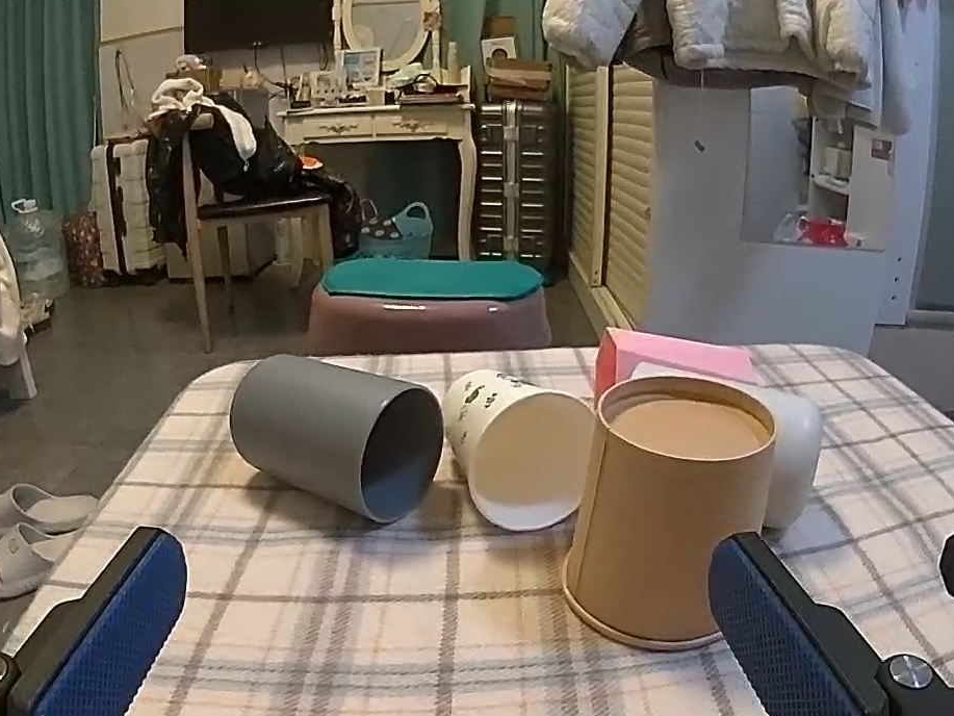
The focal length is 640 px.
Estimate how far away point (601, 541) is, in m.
0.24
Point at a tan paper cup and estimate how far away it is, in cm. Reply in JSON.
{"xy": [673, 516], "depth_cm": 21.2}
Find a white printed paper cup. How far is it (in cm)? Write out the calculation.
Location: (517, 449)
Edge pixels: (498, 528), (523, 382)
Size in pixels = √((523 − 498)² + (528 − 382)²) = 148 px
True size ≈ 7.3 cm
Distance from the camera = focal length × true size / size in pixels = 640 × 7.3 / 148 = 31.6 cm
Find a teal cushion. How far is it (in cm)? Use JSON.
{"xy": [433, 280], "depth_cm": 89.2}
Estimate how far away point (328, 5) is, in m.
2.47
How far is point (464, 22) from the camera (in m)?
2.48
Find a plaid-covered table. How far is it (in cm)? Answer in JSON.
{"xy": [429, 683], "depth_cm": 22.1}
